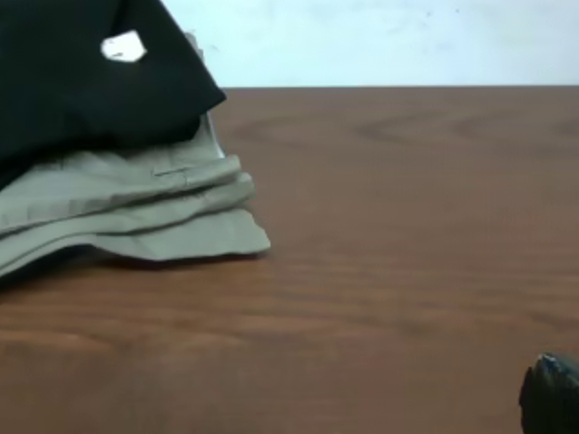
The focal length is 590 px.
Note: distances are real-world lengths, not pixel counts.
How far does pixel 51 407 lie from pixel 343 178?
0.905ft

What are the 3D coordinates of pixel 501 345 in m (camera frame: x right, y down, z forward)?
(0.117, 0.071, 0.340)

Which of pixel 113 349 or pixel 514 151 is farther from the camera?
pixel 514 151

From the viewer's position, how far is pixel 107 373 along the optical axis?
0.30 metres

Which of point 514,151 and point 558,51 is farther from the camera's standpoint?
point 558,51

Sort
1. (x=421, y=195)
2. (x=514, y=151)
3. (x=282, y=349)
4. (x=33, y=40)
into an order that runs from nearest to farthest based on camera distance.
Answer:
(x=282, y=349), (x=33, y=40), (x=421, y=195), (x=514, y=151)

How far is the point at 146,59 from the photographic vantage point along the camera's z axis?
0.39 meters

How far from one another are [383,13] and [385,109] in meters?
0.10

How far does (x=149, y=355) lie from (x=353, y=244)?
0.519ft

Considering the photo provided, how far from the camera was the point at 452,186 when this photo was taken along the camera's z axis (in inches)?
18.63

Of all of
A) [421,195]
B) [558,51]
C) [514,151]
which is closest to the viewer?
[421,195]

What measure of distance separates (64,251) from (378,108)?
1.125 ft

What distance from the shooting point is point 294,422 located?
28.9 centimetres

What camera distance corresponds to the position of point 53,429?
273mm

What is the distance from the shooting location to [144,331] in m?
0.33

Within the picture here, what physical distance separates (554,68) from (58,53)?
1.688ft

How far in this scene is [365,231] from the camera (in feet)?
1.37

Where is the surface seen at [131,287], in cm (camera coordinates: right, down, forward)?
(-9.6, 4.2, 35.3)

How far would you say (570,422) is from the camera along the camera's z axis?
87mm

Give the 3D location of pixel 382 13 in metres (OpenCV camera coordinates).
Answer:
(0.091, -0.201, 0.579)

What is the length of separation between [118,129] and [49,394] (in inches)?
5.92

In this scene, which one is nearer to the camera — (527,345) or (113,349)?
(113,349)

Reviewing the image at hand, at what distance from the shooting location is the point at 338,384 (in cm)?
30.9
